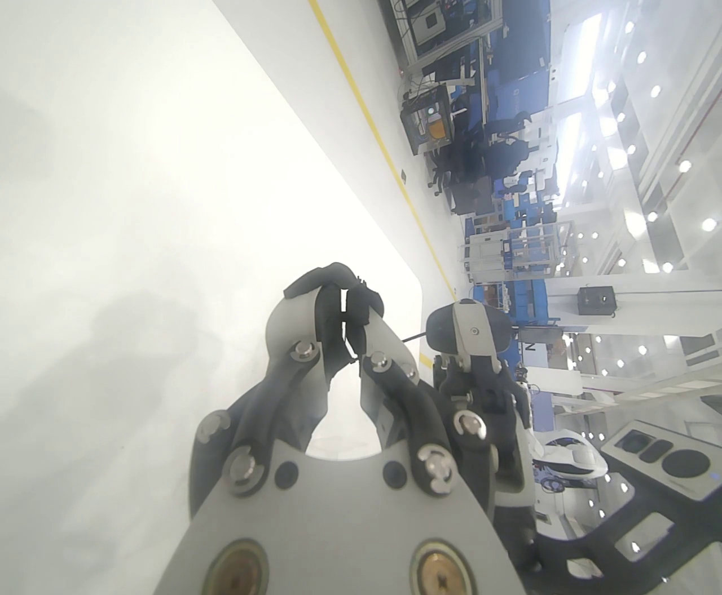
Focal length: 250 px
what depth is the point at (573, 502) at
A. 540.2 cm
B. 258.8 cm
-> A
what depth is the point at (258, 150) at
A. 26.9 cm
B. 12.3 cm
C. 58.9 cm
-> A
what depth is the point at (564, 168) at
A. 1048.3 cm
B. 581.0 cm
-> B
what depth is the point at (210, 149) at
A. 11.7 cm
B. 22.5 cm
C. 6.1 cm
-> B
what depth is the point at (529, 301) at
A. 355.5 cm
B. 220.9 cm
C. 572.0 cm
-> C
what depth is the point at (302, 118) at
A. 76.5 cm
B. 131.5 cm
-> B
